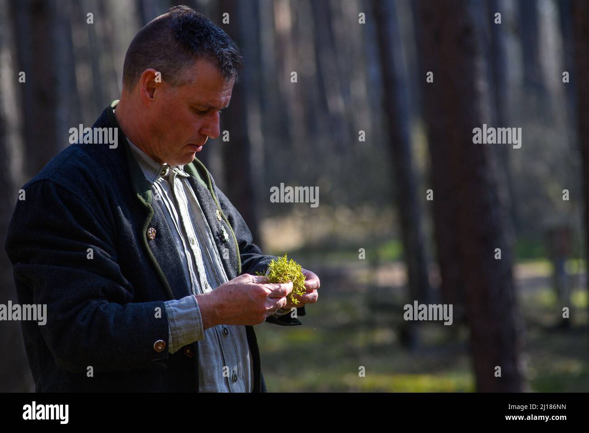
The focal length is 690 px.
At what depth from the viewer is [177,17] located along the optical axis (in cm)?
285

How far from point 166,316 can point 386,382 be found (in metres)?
6.71

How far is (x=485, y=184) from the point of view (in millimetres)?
7094

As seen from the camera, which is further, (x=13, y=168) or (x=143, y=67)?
(x=13, y=168)

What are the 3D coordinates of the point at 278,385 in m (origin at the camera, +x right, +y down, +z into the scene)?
(-0.21, 2.19, 9.00)

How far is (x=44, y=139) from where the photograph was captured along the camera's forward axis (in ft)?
31.1

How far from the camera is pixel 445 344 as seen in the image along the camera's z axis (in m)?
10.6

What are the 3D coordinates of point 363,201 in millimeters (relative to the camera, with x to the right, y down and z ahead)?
(1956, -430, 19672)

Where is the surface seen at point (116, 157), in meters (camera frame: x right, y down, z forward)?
(-0.74, -0.24, 2.90)

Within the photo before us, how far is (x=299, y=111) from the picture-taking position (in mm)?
32906

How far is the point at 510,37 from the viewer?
43.2 meters

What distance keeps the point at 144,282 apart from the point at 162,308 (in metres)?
0.18

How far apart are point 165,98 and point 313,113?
102ft

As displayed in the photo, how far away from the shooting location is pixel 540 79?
2831cm

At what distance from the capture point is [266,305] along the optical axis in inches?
108

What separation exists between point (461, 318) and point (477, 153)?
13.6 ft

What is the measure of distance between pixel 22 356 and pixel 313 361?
423 centimetres

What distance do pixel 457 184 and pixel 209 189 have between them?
445cm

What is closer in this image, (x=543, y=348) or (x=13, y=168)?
(x=13, y=168)

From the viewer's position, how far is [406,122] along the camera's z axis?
11.8 meters

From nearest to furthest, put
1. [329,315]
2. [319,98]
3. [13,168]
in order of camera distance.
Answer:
[13,168], [329,315], [319,98]

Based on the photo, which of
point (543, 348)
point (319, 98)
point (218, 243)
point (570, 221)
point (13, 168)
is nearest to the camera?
point (218, 243)

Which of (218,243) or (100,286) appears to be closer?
(100,286)
